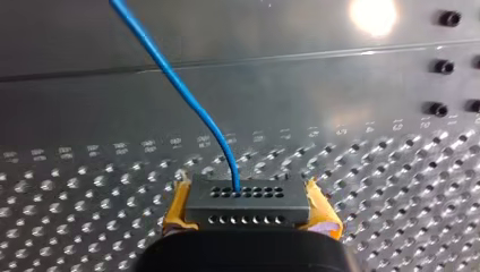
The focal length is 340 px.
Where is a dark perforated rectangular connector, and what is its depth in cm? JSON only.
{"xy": [268, 204], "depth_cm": 11.1}
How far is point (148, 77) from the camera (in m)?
0.226
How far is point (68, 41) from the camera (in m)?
0.216
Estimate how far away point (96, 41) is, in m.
0.216
